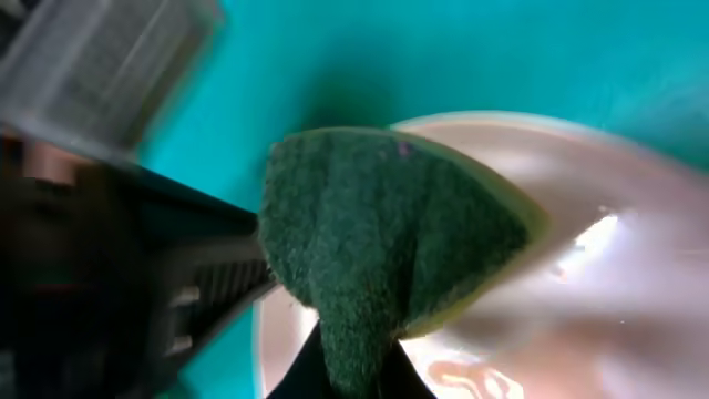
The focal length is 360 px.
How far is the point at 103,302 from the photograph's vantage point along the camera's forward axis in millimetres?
81

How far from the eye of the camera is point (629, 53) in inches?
3.86

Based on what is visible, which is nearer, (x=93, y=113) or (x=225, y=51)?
(x=93, y=113)

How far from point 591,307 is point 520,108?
0.06m

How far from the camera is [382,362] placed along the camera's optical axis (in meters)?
0.07

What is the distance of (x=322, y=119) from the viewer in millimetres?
173

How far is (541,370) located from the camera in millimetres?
112

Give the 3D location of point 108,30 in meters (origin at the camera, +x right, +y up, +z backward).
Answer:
(-0.049, 0.034, -0.072)

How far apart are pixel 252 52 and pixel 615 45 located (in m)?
0.18

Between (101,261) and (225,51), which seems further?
(225,51)

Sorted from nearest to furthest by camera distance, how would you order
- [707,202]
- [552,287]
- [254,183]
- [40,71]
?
[40,71] → [707,202] → [552,287] → [254,183]

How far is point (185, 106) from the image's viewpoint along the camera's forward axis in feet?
0.86

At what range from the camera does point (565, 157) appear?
0.11 m

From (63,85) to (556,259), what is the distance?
0.433ft

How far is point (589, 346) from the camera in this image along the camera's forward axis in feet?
0.34

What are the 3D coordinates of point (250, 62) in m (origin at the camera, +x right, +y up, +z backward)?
(-0.059, 0.080, -0.211)

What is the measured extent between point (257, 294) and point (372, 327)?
0.10 metres

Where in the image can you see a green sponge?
(377,239)
